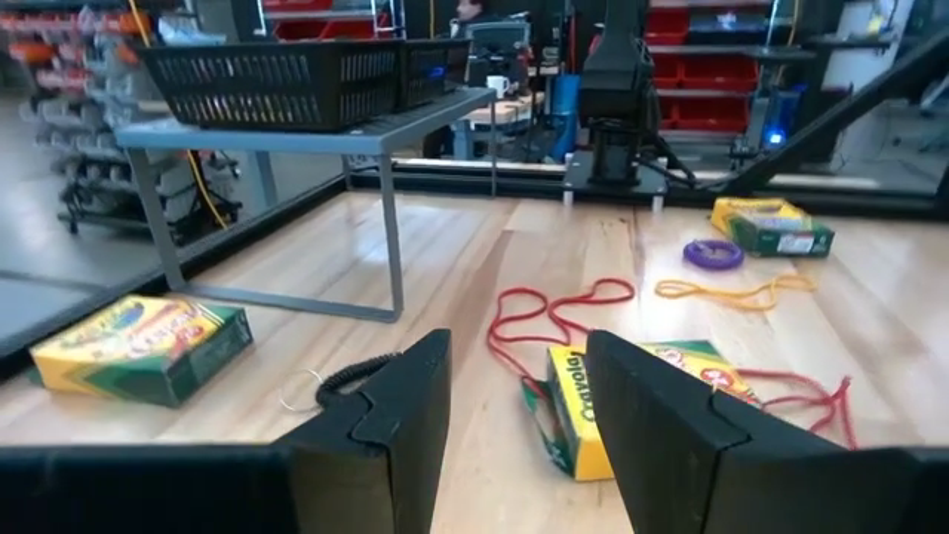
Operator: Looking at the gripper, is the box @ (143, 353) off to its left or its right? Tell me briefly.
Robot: Left, no doubt.
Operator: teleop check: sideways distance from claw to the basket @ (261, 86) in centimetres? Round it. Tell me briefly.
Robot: 15 cm left.
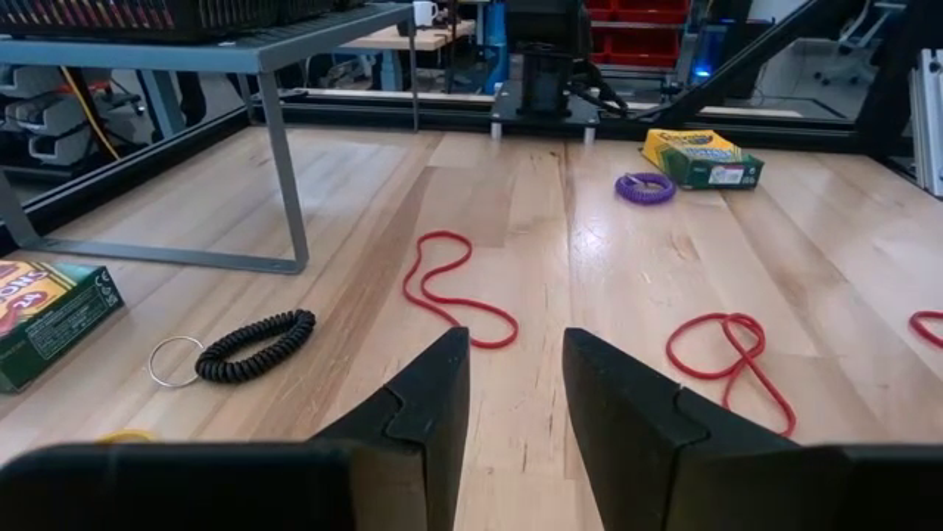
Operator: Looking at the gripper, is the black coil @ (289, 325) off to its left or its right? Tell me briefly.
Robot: Left, no doubt.
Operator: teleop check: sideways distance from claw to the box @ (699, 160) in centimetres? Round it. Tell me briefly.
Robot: 19 cm right.
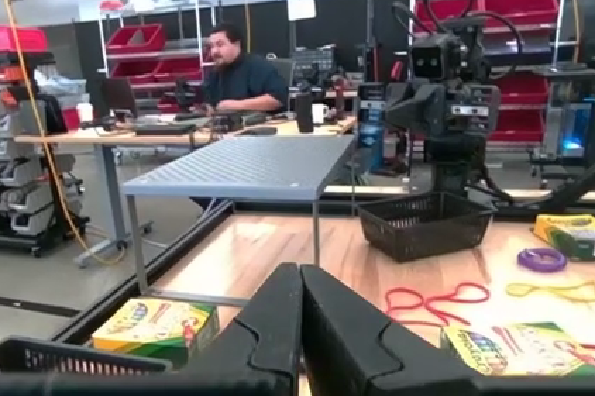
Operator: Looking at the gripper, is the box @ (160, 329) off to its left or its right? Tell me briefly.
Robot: Left, no doubt.
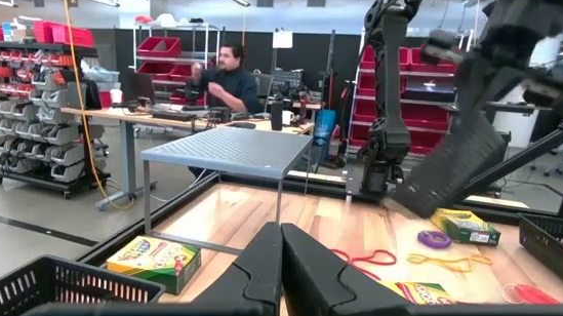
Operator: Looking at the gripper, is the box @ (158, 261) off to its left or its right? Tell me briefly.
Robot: Left, no doubt.
